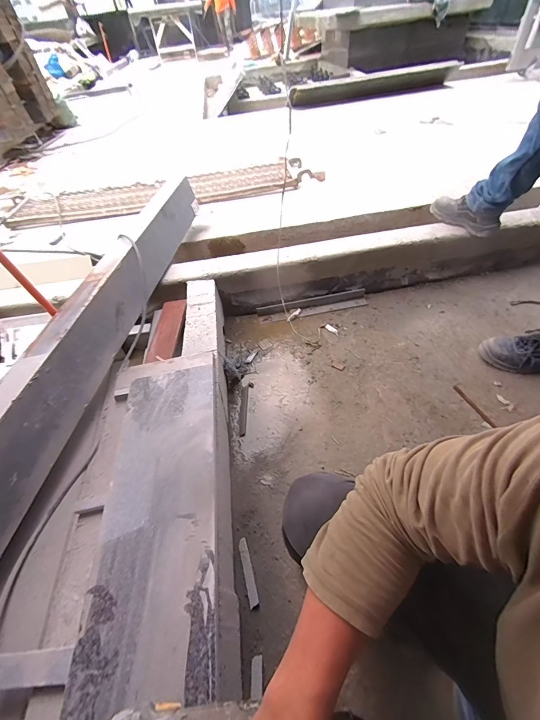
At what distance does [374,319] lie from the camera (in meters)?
1.280

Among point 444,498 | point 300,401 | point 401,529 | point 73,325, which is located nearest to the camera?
point 444,498

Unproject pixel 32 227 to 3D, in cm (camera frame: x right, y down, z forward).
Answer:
(-132.6, -74.1, 174.3)

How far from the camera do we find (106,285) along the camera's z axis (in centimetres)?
93.0

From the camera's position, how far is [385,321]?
4.151ft

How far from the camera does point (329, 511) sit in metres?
0.382

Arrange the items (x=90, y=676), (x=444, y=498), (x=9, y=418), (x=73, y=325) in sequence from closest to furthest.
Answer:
1. (x=444, y=498)
2. (x=90, y=676)
3. (x=9, y=418)
4. (x=73, y=325)

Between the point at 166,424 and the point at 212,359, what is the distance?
23.9 cm

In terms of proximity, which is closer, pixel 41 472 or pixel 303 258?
pixel 41 472

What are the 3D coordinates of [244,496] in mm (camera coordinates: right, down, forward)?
(-69, 377, 861)

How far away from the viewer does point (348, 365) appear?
1139mm

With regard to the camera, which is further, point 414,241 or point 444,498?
point 414,241

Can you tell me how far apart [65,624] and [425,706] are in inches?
26.61

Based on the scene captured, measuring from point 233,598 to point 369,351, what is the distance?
87.0cm

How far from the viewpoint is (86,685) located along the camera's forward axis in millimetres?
448

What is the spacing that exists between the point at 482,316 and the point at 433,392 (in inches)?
18.38

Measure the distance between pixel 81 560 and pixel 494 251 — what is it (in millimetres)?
1695

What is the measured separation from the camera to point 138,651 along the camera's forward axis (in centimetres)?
46.3

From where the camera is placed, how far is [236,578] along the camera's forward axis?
739 mm

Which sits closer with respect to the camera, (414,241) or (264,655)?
(264,655)

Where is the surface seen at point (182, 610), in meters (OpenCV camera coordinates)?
(-0.138, 0.394, 0.490)

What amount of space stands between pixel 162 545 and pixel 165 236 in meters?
1.093

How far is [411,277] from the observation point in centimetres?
135.8
